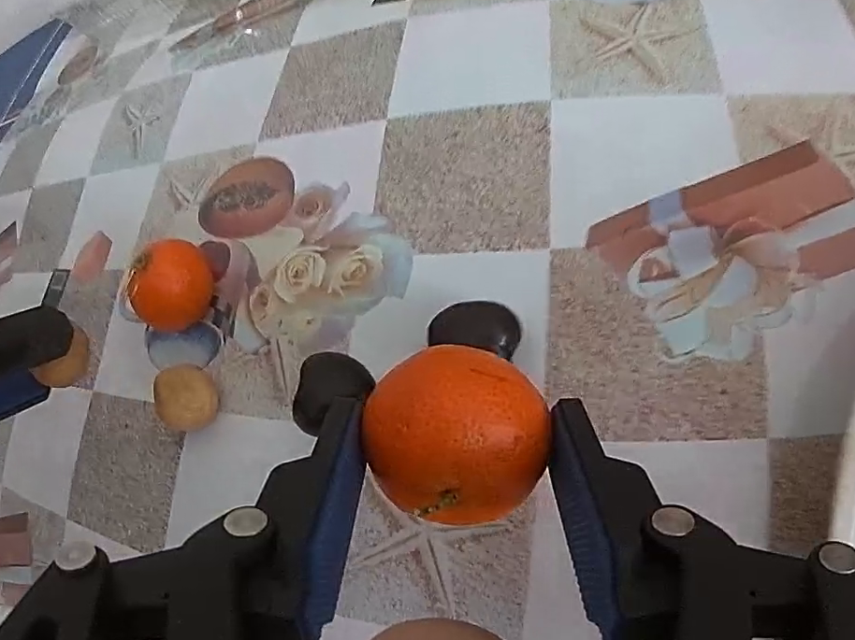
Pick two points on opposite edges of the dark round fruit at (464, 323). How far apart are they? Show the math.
Actual size ≈ 2.5 cm
Edge pixels: (434, 318), (521, 335)
Size in the image = √((521 - 434)² + (335 - 318)²) = 89 px
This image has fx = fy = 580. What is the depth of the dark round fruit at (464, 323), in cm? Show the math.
Depth = focal length × actual size / size in the image = 580 × 2.5 / 89 = 16.3 cm
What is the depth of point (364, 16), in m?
0.266
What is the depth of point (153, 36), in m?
0.347
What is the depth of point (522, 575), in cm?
14.3
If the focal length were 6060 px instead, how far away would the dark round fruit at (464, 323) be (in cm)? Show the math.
Depth = focal length × actual size / size in the image = 6060 × 2.5 / 89 = 170.2 cm
